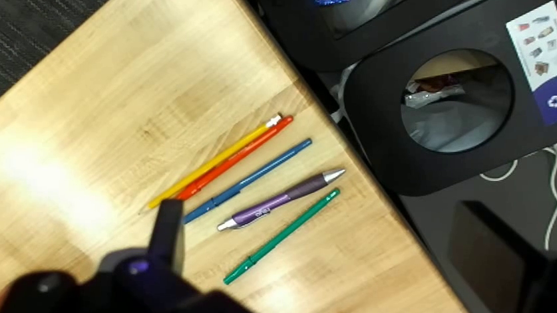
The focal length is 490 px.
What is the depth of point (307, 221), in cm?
48.2
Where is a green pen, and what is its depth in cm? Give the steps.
Location: (322, 203)
Endpoints: (224, 282), (339, 190)
Size in the image = sqrt((339 - 224)**2 + (282 - 190)**2) = 147 px
Real size ~ 15.3 cm
Depth = focal length * real size / size in the image = 490 * 15.3 / 147 = 51.0 cm
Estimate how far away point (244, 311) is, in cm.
9.0
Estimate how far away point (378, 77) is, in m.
0.882
